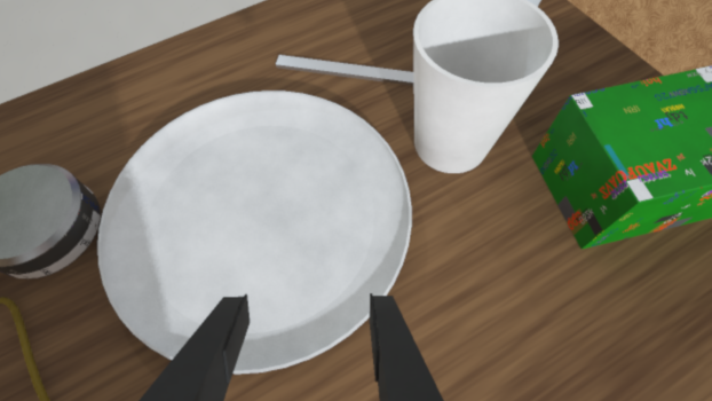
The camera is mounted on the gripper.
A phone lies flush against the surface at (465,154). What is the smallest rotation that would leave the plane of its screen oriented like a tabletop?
83°
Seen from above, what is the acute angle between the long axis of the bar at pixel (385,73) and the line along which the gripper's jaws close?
12°
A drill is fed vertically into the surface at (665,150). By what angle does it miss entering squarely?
0°
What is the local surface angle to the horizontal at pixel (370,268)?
13°
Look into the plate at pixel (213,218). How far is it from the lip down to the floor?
0.014 m
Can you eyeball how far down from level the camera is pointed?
61°
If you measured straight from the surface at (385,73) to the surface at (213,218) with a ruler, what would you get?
0.206 m
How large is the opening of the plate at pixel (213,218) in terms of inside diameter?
0.233 m
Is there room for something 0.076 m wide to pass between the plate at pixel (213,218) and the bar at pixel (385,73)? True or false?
False
